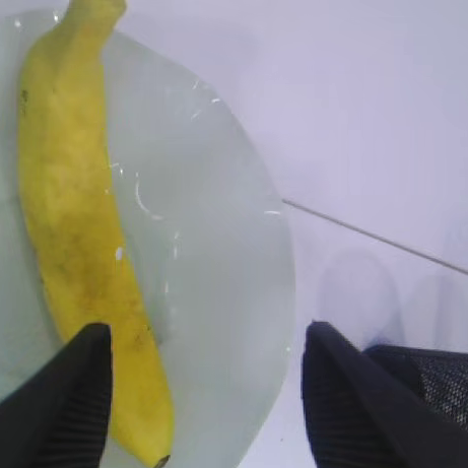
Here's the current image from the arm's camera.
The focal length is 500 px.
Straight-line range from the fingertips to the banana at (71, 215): 104 millimetres.
